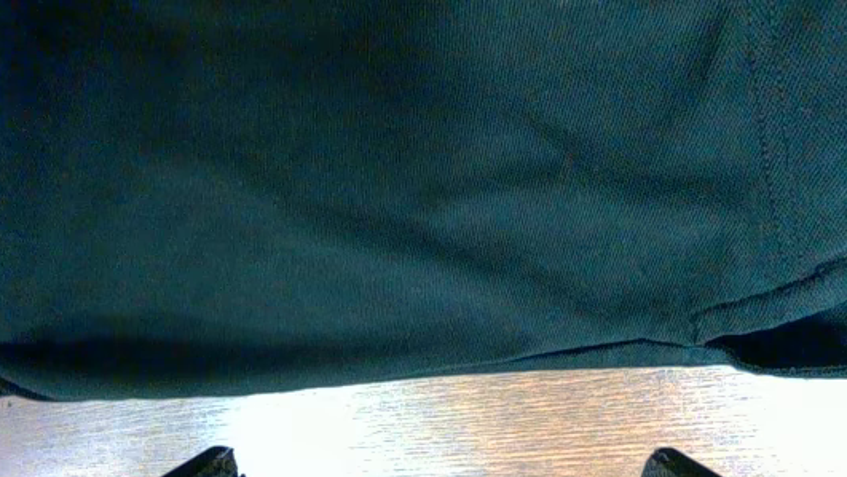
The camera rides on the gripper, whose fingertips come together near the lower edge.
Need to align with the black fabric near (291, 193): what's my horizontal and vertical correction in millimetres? 50 to the left, 27 up
